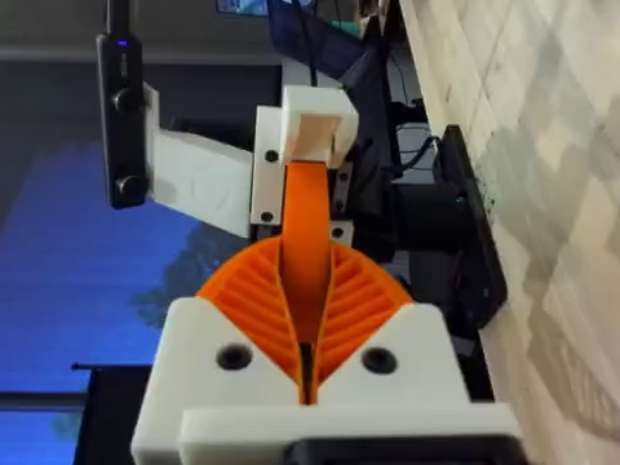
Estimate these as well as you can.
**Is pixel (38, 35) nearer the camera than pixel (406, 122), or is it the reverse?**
Pixel (406, 122) is closer to the camera.

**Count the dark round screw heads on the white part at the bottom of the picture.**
Two.

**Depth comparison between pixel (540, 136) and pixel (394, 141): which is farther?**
I think pixel (394, 141).

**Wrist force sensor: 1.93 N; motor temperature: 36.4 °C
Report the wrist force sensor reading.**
The wrist force sensor reads 1.93 N.

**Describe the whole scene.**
The view is turned on its side, with a white and orange ribbed gripper in the foreground and a pale wooden surface along the right. Black and white robot hardware and some cables sit near the edge of that surface. The background is dim, with bluish window-like areas on the left.

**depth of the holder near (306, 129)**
I'd estimate 0.233 m.

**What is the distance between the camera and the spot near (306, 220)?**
The camera is 0.169 m from the spot near (306, 220).

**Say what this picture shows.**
A white and orange gripper is seen up close, with black and white robot hardware mounted at the edge of a pale wooden surface beyond it.

